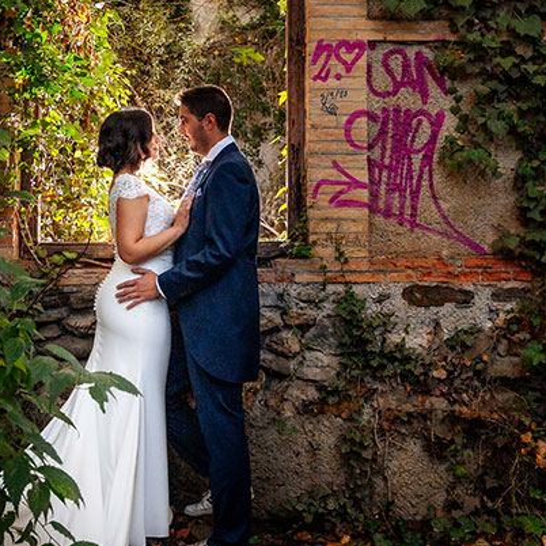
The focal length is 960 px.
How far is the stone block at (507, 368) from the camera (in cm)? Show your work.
Edge pixels: (486, 367), (523, 369)
Actual size ≈ 20.1 cm
Size in the image = √((523 − 486)² + (369 − 367)²) = 37 px
Distance from the camera = focal length × actual size / size in the image = 960 × 20.1 / 37 = 521.5 cm
